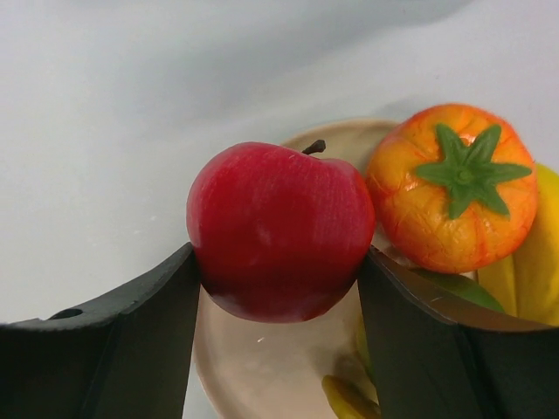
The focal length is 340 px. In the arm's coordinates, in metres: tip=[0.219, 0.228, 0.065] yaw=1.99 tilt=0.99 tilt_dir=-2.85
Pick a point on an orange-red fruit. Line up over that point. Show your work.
Orange-red fruit: at (450, 201)
Spot straight below the gripper: (277, 248)
Offset right in the image: about 0.069 m
Offset up in the image: about 0.020 m
Image right, in the arm's axes = (cos(yaw), sin(yaw)) = (cos(1.99), sin(1.99)) = (-0.407, 0.913)
Image up, in the arm's axes = (-sin(yaw), cos(yaw)) = (-0.913, -0.407)
Move = offset right * image right + offset up * image up = 0.069 * (-0.407, 0.913) + 0.020 * (-0.913, -0.407) = (-0.046, 0.055) m
Goal = tip + move = (0.219, 0.228) + (-0.046, 0.055) = (0.173, 0.283) m
Distance to move = sqrt((-0.046)^2 + 0.055^2) = 0.072 m
Already lined up (within 0.02 m)? 0.072 >= 0.02, so no
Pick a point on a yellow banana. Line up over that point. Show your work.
Yellow banana: at (534, 262)
Spot straight below the gripper: (277, 248)
Offset right in the image: about 0.124 m
Offset up in the image: about -0.008 m
Image right, in the arm's axes = (cos(yaw), sin(yaw)) = (cos(1.99), sin(1.99)) = (-0.407, 0.913)
Image up, in the arm's axes = (-sin(yaw), cos(yaw)) = (-0.913, -0.407)
Move = offset right * image right + offset up * image up = 0.124 * (-0.407, 0.913) + (-0.008) * (-0.913, -0.407) = (-0.043, 0.116) m
Goal = tip + move = (0.219, 0.228) + (-0.043, 0.116) = (0.176, 0.344) m
Distance to move = sqrt((-0.043)^2 + 0.116^2) = 0.124 m
Already lined up (within 0.02 m)? 0.124 >= 0.02, so no
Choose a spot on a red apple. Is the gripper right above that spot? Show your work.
Red apple: at (279, 229)
Spot straight below the gripper: (277, 248)
Offset right in the image: about -0.007 m
Offset up in the image: about 0.007 m
Image right, in the arm's axes = (cos(yaw), sin(yaw)) = (cos(1.99), sin(1.99)) = (-0.407, 0.913)
Image up, in the arm's axes = (-sin(yaw), cos(yaw)) = (-0.913, -0.407)
Move = offset right * image right + offset up * image up = -0.007 * (-0.407, 0.913) + 0.007 * (-0.913, -0.407) = (-0.004, -0.009) m
Goal = tip + move = (0.219, 0.228) + (-0.004, -0.009) = (0.215, 0.219) m
Distance to move = sqrt((-0.004)^2 + (-0.009)^2) = 0.010 m
Lined up (within 0.02 m)? 0.010 < 0.02, so yes
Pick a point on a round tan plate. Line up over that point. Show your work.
Round tan plate: at (262, 367)
Spot straight below the gripper: (277, 248)
Offset right in the image: about 0.000 m
Offset up in the image: about -0.067 m
Image right, in the arm's axes = (cos(yaw), sin(yaw)) = (cos(1.99), sin(1.99)) = (-0.407, 0.913)
Image up, in the arm's axes = (-sin(yaw), cos(yaw)) = (-0.913, -0.407)
Move = offset right * image right + offset up * image up = 0.000 * (-0.407, 0.913) + (-0.067) * (-0.913, -0.407) = (0.061, 0.027) m
Goal = tip + move = (0.219, 0.228) + (0.061, 0.027) = (0.280, 0.255) m
Distance to move = sqrt(0.061^2 + 0.027^2) = 0.067 m
Already lined up (within 0.02 m)? 0.067 >= 0.02, so no
